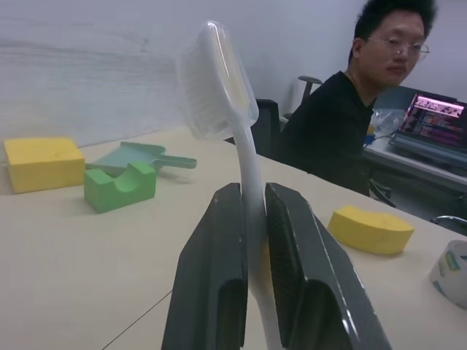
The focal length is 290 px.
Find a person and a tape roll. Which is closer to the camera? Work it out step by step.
Person: at (343, 125), depth ~ 86.3 cm
Tape roll: at (454, 270), depth ~ 36.2 cm
Compare the depths: 36.2 < 86.3
Answer: tape roll
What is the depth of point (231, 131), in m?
0.11
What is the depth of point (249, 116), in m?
0.11
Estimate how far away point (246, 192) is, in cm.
9.2
